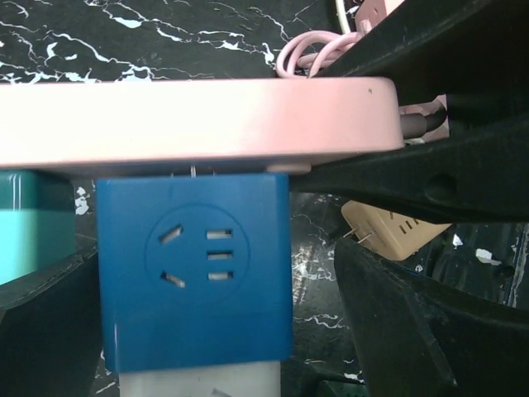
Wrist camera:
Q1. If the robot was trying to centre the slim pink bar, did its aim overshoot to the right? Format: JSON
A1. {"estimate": "yes"}

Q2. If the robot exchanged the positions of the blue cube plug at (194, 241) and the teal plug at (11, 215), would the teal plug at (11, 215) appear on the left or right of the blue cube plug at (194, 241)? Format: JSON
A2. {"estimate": "right"}

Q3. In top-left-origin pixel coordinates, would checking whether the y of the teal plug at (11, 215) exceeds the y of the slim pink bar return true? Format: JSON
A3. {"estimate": "yes"}

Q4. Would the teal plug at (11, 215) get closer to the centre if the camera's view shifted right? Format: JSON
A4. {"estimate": "no"}

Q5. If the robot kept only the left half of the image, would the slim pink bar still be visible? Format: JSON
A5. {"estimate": "yes"}

